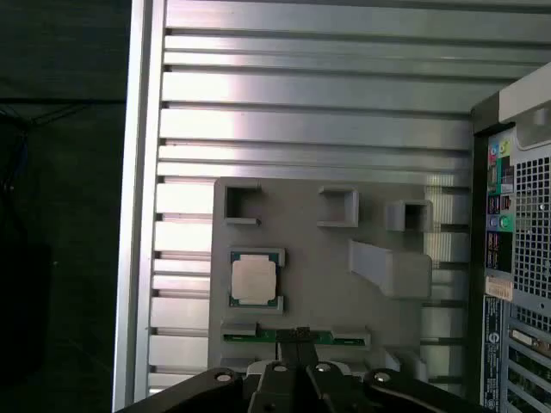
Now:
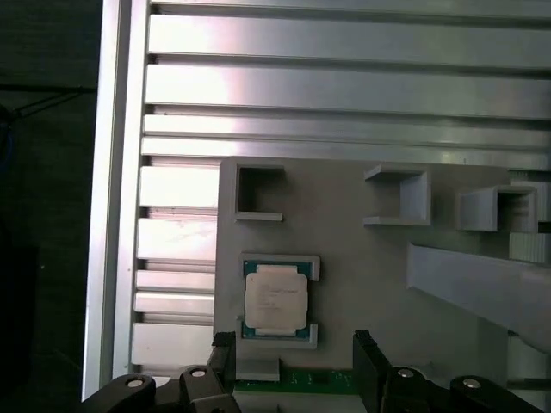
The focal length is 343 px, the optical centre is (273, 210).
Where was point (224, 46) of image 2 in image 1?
[217, 96]
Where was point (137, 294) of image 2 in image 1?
[154, 276]
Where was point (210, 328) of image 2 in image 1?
[207, 300]
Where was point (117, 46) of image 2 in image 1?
[139, 95]
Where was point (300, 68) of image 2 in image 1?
[273, 111]
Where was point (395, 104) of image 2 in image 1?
[342, 138]
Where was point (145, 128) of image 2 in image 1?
[160, 156]
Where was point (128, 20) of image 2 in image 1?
[147, 76]
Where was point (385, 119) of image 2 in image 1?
[335, 149]
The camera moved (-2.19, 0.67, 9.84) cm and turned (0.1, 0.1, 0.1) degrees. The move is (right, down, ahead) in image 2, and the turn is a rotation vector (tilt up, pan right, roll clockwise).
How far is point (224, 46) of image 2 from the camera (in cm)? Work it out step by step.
Same point in image 1: (217, 96)
Lens distortion: small
Corrected for the turn = (217, 96) rotated by (-0.1, -0.1, -0.1) degrees = (216, 97)
Shift in y = 97 − 46 = 51 px
Pixels from centre = 97 − 210 = -113 px
Depth = (focal length × move down − pixels from centre × move ahead) / shift = (343 × 0.67 − (-113) × 9.84) / 51 = (229.81 − (-1111.92)) / 51 = 1341.73 / 51 = 26.3 cm
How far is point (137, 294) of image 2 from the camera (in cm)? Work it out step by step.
Same point in image 1: (154, 276)
Lens distortion: small
Corrected for the turn = (154, 276) rotated by (-0.1, -0.1, -0.1) degrees = (153, 277)
Shift in y = 277 − 294 = -17 px
Pixels from centre = 277 − 210 = 67 px
Depth = (focal length × move down − pixels from centre × move ahead) / shift = (343 × 0.67 − 67 × 9.84) / (-17) = (229.81 − 659.28) / (-17) = -429.47 / (-17) = 25.3 cm
